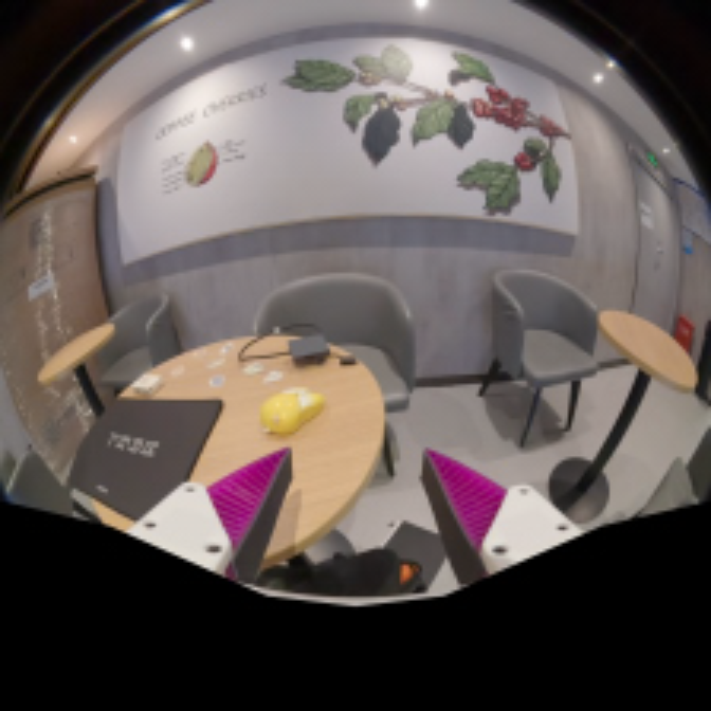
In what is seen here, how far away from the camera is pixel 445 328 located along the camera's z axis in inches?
63.25

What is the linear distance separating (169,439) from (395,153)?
141.3 cm

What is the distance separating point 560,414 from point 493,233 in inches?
47.45

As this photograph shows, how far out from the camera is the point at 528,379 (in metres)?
1.076

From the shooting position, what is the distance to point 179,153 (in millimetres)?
1004

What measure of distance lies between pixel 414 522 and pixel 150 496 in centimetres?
105.8

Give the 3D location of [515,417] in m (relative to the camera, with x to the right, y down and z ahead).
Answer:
(0.973, 0.382, 1.461)

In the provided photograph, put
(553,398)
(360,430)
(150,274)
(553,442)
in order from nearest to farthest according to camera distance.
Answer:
(360,430), (553,442), (150,274), (553,398)

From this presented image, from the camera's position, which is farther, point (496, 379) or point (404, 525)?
point (496, 379)

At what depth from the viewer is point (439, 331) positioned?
1619 millimetres

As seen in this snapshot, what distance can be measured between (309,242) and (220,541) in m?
1.469

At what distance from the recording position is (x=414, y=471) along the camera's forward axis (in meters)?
1.254

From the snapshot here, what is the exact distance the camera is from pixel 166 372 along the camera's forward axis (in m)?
0.519

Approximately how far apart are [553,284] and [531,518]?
170.4 cm

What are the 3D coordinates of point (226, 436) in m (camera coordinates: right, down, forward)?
(-0.182, 0.116, 0.351)

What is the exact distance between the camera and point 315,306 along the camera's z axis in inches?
49.58

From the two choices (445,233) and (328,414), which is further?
(445,233)

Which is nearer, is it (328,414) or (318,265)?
(328,414)

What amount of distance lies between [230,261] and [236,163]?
578 mm

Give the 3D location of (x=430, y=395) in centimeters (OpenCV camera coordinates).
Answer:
(48.0, 26.3, 174.9)

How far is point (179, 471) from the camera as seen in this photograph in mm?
281

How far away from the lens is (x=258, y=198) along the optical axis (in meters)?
1.211

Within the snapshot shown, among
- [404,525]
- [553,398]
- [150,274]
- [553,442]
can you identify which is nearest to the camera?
[404,525]
